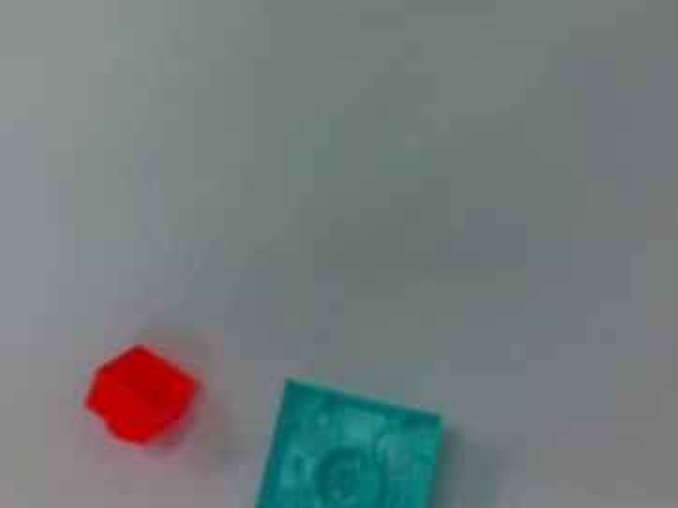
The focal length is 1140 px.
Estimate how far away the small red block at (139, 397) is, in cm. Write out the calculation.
Actual span ≈ 1.9 cm
Opposite edges: (98, 370), (174, 421)
Span in pixels = sqrt((174 - 98)^2 + (421 - 370)^2) = 92 px
Depth = focal length * actual span / span in pixels = 1140 * 1.9 / 92 = 23.5 cm
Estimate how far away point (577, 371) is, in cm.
23.0
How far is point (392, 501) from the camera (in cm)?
21.9
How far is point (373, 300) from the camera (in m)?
0.241
